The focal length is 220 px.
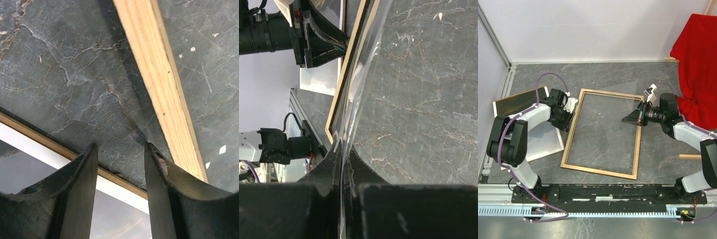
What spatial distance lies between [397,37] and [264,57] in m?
0.59

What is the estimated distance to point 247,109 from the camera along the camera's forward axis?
2.609ft

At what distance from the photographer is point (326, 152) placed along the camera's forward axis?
0.54 meters

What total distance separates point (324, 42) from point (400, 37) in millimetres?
128

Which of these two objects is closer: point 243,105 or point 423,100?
point 423,100

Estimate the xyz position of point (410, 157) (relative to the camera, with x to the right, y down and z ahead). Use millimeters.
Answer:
(66, 49, 281)

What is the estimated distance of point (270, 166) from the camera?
1361 mm

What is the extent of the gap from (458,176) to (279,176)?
1.08 meters

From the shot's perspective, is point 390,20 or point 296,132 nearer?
point 390,20

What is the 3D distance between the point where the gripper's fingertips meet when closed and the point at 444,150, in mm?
136

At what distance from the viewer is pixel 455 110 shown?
22.4 centimetres

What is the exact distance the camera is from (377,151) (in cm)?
34.4

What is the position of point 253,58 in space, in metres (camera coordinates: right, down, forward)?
(-0.360, -0.208, 0.714)

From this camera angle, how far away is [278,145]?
20.60 inches

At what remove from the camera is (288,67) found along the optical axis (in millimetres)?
784

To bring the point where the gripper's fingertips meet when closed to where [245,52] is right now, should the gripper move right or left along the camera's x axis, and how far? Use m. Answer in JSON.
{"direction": "left", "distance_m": 0.167}

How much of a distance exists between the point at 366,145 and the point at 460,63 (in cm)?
20.4

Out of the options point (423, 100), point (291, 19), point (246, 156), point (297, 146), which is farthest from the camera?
point (297, 146)

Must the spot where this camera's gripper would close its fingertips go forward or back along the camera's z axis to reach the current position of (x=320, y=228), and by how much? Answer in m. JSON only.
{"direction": "back", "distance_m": 0.103}

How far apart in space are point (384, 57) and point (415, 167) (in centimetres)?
16.2

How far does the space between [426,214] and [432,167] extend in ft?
0.78

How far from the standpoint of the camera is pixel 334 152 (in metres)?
0.12

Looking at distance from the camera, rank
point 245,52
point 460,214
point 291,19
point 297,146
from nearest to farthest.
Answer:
point 460,214, point 291,19, point 245,52, point 297,146

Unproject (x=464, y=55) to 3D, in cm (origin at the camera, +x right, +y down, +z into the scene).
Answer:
(10.2, -6.1, 21.4)

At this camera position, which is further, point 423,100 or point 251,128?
point 251,128

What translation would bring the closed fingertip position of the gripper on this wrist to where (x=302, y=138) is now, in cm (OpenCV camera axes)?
(-14.4, 3.6, 44.2)

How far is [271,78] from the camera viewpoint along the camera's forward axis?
0.78 m
